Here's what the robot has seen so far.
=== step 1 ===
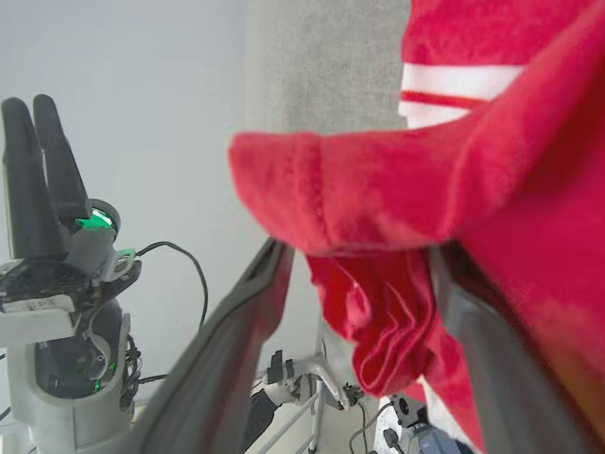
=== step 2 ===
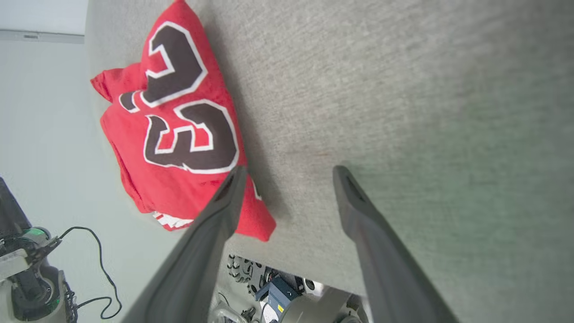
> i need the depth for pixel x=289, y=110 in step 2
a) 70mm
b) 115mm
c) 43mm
b)
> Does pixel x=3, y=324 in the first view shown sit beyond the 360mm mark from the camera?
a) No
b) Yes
a)
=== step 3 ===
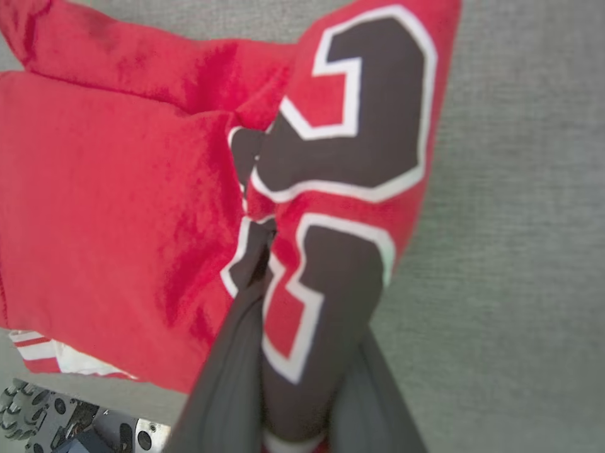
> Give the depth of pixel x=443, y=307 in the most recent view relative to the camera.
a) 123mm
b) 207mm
a)
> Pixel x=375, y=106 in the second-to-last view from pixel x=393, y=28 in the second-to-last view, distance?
27mm
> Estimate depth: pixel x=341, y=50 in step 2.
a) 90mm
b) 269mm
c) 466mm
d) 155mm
a)
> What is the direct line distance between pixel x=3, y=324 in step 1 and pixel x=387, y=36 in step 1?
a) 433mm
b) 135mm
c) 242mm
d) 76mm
c)
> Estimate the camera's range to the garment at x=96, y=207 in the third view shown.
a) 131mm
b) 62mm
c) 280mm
a)
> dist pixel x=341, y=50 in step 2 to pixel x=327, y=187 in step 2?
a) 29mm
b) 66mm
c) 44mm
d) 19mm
b)
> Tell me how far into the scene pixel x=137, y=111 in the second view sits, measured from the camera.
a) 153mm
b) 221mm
a)
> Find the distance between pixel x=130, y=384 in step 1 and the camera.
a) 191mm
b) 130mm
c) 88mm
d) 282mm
d)
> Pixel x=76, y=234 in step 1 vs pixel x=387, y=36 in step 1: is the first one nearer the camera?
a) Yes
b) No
b)
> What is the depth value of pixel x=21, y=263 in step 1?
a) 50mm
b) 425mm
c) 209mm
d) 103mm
c)
